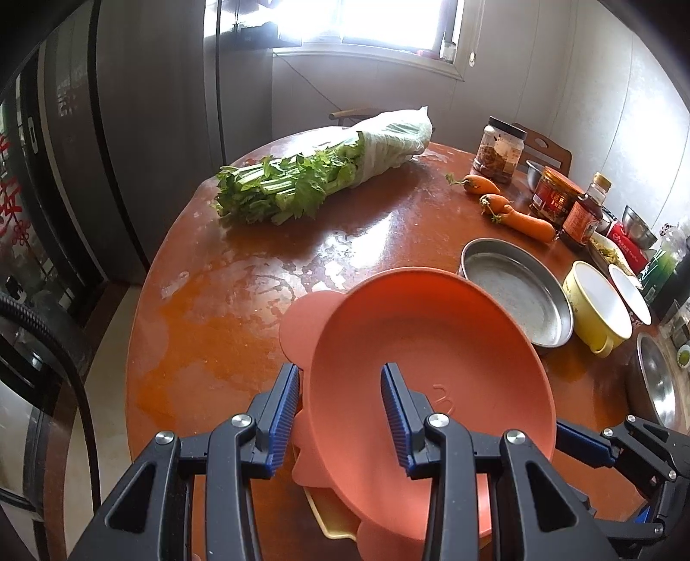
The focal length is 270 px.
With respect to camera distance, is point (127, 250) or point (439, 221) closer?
point (439, 221)

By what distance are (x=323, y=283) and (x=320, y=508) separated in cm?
16.1

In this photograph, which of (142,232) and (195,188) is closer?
(195,188)

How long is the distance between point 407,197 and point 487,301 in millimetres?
233

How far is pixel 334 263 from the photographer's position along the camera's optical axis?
22.9 cm

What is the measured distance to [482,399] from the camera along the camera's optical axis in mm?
132

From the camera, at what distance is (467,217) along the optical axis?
1.048ft

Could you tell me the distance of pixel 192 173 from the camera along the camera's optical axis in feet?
2.151

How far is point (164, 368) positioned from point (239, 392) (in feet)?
0.196

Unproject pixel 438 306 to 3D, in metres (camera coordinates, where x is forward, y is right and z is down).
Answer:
(0.154, 0.059, 0.003)

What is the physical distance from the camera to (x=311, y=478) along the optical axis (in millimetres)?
92

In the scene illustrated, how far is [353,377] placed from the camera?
0.130 m

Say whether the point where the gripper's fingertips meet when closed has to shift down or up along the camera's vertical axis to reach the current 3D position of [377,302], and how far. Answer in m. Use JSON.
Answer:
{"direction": "up", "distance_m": 0.034}

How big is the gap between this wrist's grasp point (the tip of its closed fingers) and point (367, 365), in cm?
1.5

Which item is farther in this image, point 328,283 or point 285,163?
point 285,163

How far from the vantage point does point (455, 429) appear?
0.072 metres

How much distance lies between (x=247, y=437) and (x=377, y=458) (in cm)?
6.9

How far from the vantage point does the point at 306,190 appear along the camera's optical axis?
0.734 ft

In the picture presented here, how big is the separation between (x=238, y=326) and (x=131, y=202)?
987 millimetres

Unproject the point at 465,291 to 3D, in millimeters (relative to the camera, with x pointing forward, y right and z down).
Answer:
(149, 75, -6)

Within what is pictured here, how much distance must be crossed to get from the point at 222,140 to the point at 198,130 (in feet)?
0.364

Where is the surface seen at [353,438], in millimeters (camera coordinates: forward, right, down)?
(112, 5, 64)

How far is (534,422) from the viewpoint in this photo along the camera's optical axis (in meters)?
0.109

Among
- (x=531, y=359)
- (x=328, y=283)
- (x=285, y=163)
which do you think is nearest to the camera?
(x=531, y=359)

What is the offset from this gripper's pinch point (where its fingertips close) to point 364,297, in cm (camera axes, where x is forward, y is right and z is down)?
(1.2, 1.2, -3.7)

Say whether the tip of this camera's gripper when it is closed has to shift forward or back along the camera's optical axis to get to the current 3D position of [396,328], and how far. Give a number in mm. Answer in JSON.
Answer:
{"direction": "forward", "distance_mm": 20}

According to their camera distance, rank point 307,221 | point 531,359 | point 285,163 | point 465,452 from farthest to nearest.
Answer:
point 307,221, point 285,163, point 531,359, point 465,452
